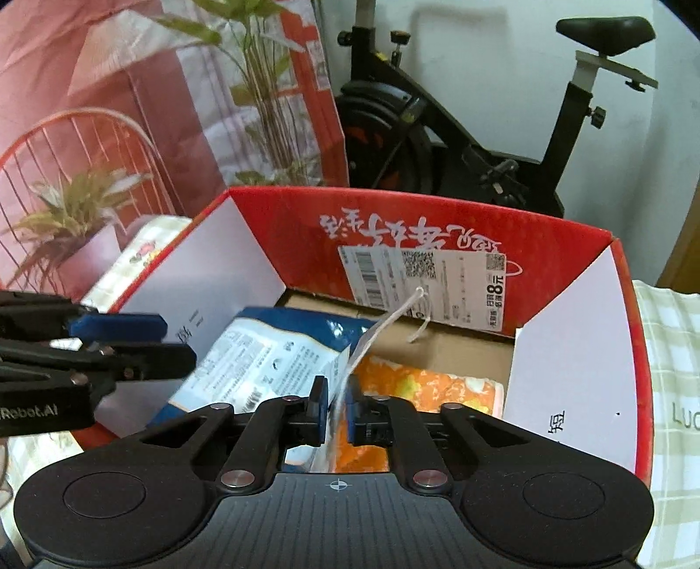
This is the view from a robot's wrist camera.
The picture puts the point at (x=128, y=354) at a depth of 12.0 centimeters.
The picture puts the point at (x=443, y=307) at a depth of 25.3 centimeters.
The picture puts the point at (x=576, y=254) at a depth of 16.7 centimeters.
The picture puts the point at (x=401, y=198) at a depth of 20.4 centimeters.
The picture puts the point at (x=374, y=77) at a depth of 76.6 centimeters.
The picture puts the point at (x=467, y=335) at a depth of 26.5 centimeters.
